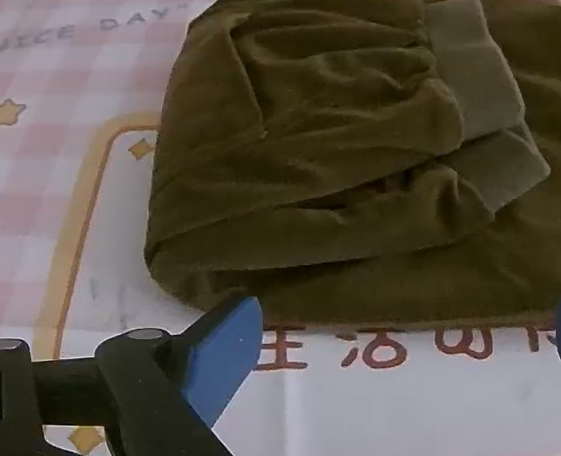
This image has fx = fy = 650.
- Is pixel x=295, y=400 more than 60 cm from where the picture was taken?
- no
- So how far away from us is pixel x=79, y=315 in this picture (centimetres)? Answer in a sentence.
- Measured from the camera, pixel x=79, y=315 is 26.1 cm away.
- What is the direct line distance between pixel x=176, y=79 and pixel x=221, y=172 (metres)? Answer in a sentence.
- In the real scene, pixel x=176, y=79 and pixel x=221, y=172 are separated by 0.069 m, point to point.
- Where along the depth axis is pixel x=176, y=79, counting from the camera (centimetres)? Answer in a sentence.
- The distance between the lens and pixel x=176, y=79 is 28.9 cm.
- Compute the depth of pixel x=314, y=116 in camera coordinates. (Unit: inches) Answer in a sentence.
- From the viewpoint of this photo, pixel x=314, y=116 is 9.9 in away.
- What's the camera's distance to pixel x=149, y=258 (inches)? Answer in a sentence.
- Looking through the camera, pixel x=149, y=258 is about 9.5 in away.
